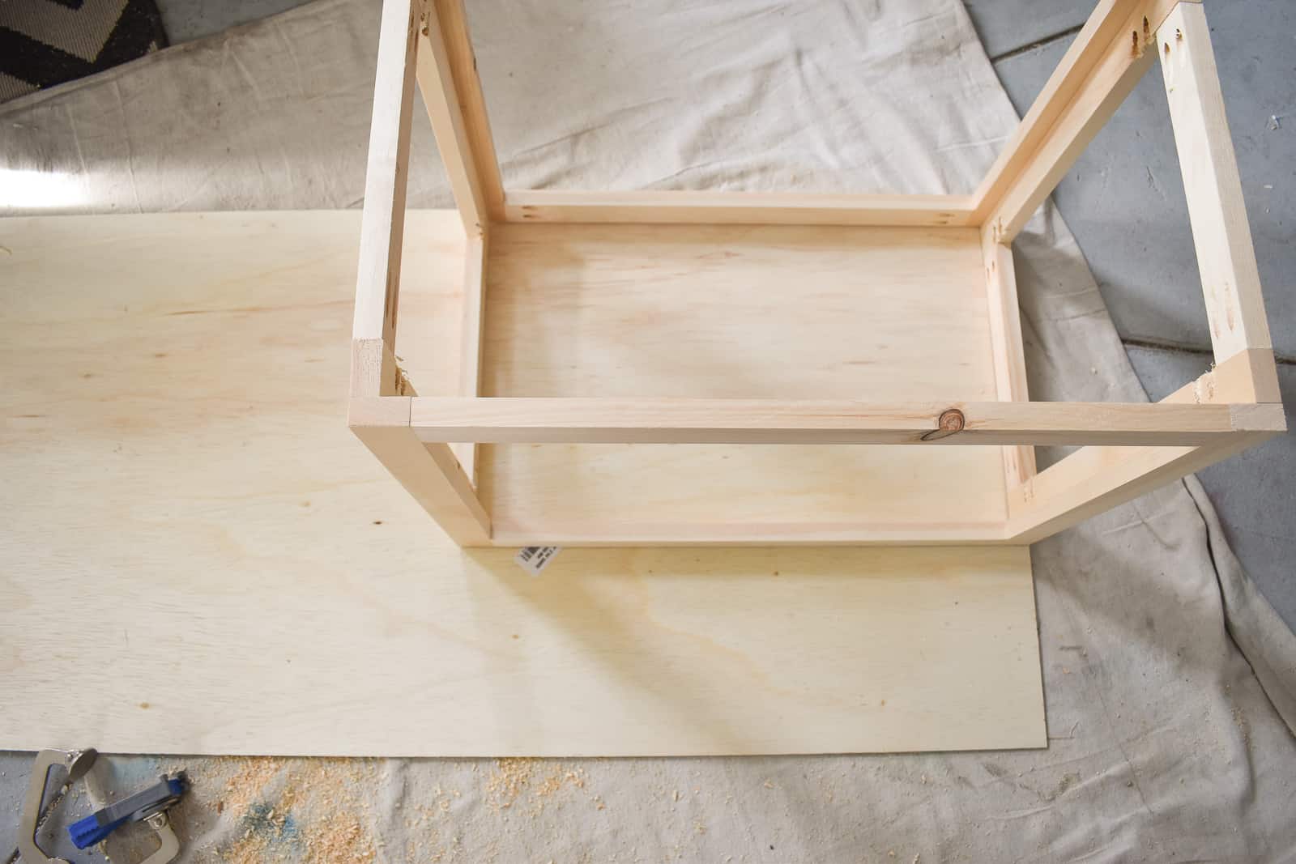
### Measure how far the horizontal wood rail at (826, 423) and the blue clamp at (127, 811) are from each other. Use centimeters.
Approximately 76.0 centimeters.

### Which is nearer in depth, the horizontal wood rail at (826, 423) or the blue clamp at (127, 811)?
Should be the horizontal wood rail.

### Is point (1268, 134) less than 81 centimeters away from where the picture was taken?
no

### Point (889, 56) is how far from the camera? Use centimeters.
116.9 centimeters or so.

